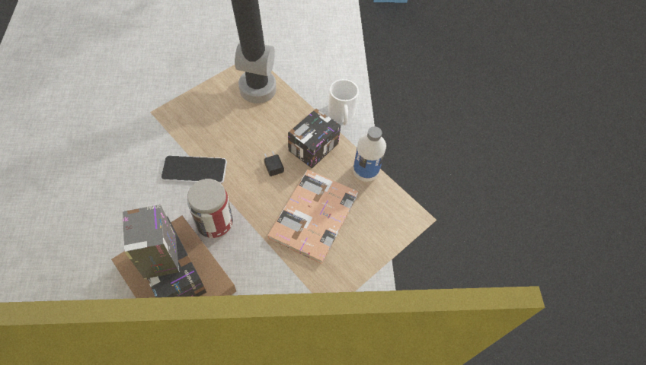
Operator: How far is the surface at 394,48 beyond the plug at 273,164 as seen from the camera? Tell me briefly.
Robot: Close to 61.6 inches.
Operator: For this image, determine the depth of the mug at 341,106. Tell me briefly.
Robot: I'd estimate 47.1 inches.
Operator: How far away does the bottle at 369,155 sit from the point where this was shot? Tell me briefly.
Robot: It's roughly 42.0 inches from the lens.
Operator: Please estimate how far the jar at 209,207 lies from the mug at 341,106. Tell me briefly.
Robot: Somewhere around 16.7 inches.
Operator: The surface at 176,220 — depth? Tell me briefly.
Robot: About 40.8 inches from the camera.
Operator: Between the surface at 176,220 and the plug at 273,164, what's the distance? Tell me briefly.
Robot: My estimate is 9.9 inches.
